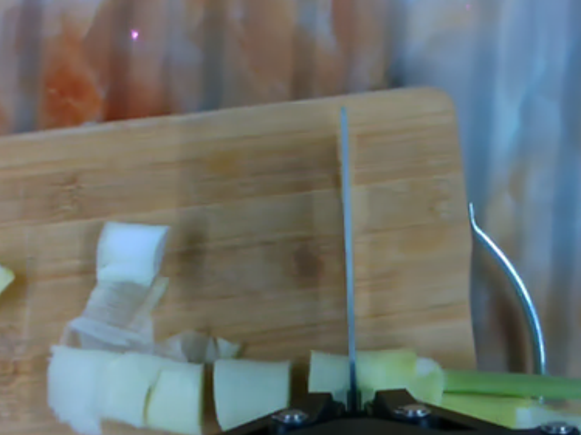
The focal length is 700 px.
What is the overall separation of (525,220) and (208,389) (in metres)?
0.155

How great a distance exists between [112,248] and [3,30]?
11.3 cm

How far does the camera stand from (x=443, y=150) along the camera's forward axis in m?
0.288

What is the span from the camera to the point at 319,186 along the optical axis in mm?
294

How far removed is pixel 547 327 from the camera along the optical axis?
30.2cm

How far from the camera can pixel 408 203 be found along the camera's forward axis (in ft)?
0.952

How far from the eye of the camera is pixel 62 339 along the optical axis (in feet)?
1.004

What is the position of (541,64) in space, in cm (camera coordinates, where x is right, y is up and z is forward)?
(11.0, 6.8, 29.9)

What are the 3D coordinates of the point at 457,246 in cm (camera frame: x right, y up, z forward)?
(7.0, -1.2, 28.8)

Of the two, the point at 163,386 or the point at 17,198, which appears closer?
the point at 163,386

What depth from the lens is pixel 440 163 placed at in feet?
0.946

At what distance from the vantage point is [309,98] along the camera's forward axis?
1.018 ft

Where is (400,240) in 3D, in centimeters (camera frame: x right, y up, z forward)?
(4.6, -1.0, 29.1)

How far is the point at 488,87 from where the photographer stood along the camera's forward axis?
30.2 cm

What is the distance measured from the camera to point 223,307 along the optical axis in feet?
0.983

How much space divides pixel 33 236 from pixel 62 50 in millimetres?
83

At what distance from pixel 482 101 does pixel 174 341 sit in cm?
16.8

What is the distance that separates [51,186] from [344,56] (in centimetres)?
13.6
